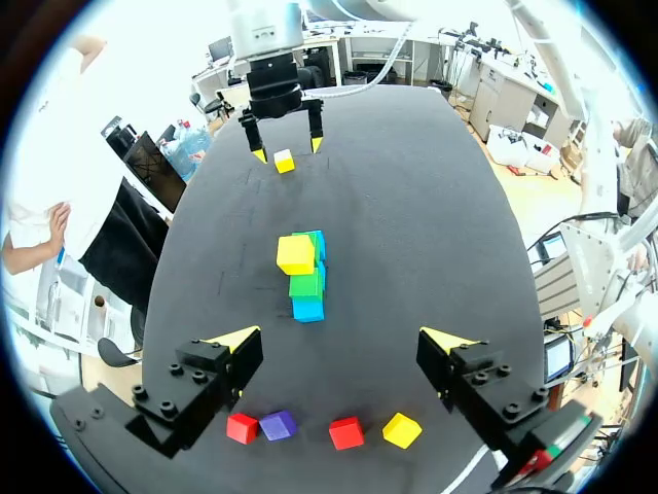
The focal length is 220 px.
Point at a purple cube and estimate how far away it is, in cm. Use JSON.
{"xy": [278, 426], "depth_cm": 17.6}
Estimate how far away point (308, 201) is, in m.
0.342
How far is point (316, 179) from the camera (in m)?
0.362
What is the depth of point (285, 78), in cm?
20.0
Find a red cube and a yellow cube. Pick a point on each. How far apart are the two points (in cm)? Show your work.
Red cube: at (345, 432), depth ≈ 17.1 cm
Yellow cube: at (295, 254), depth ≈ 20.2 cm
Difference across the image ≈ 19.6 cm
Depth difference = 20.2 - 17.1 = 3.1 cm
Total distance = sqrt(difference across the image^2 + depth difference^2) = sqrt(19.6^2 + 3.1^2) = 19.8 cm
